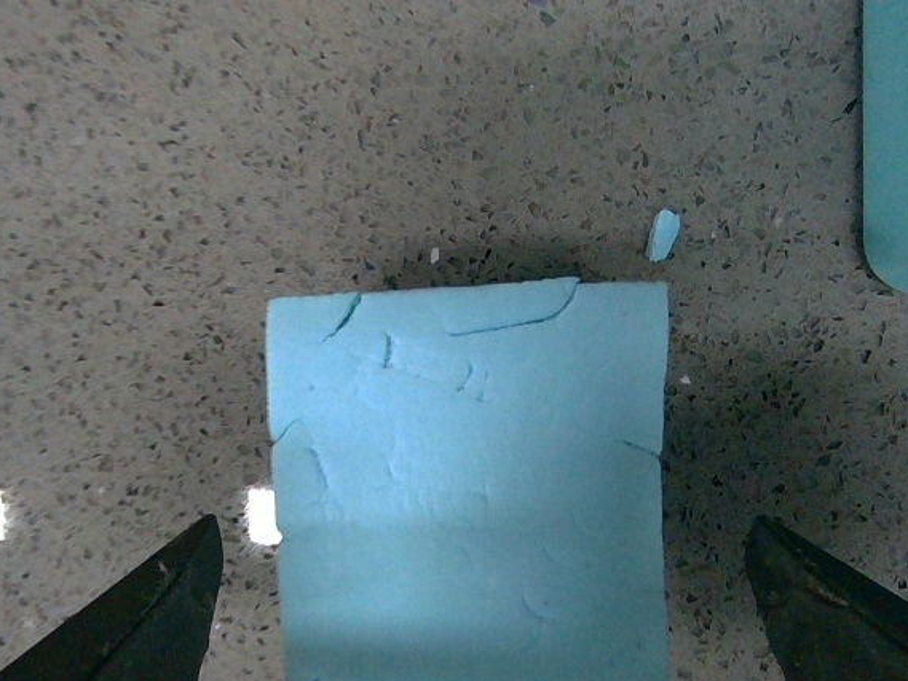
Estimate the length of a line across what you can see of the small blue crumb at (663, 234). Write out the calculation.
True span ~ 1.1 cm
Edge pixels: (655, 261), (671, 211)
Span in pixels = sqrt((671 - 655)**2 + (261 - 211)**2) = 52 px
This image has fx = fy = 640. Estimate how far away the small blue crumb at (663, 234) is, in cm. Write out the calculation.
Distance = focal length * true span / span in pixels = 640 * 1.1 / 52 = 13.5 cm
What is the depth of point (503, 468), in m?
0.088
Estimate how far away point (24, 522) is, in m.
0.156
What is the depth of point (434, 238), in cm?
13.9
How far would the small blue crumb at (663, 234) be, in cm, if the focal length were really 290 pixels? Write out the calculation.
Distance = focal length * true span / span in pixels = 290 * 1.1 / 52 = 6.1 cm
